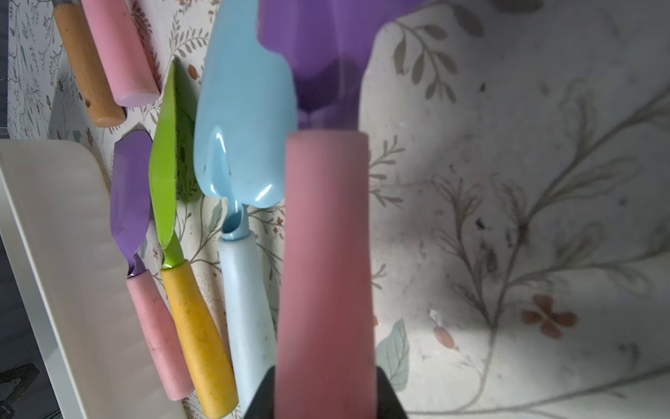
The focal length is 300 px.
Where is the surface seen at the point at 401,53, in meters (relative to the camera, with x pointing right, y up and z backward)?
(0.021, 0.046, -0.096)

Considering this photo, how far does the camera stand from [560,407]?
9.0 cm

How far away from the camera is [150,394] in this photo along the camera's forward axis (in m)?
0.266

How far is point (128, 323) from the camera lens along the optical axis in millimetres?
268

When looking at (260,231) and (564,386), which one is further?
(260,231)

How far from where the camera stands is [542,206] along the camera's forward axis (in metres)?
0.082

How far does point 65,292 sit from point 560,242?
0.320 meters

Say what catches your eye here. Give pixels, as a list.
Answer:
- purple shovel [324,252]

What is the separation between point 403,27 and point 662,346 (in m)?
0.102

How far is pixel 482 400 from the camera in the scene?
4.09 inches

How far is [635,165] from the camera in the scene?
0.070 meters

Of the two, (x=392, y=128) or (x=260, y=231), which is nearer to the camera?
(x=392, y=128)

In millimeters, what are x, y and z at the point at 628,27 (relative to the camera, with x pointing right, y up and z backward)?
(62, 36, -66)

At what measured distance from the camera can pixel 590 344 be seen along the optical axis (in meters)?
0.082

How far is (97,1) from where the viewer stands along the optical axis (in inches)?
6.74

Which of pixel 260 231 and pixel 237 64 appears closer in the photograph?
pixel 237 64

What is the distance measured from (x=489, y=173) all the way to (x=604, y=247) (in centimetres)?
3.1

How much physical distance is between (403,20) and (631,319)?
96 mm
